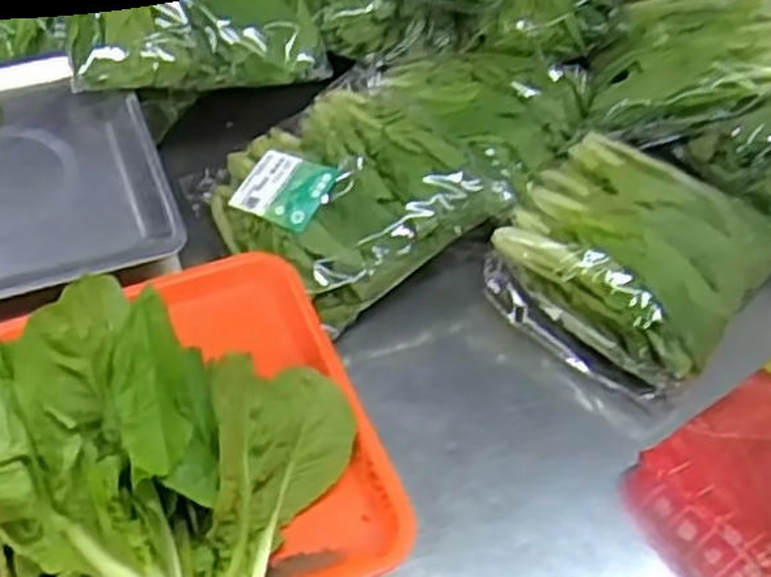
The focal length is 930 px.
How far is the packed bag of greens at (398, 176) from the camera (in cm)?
76.8
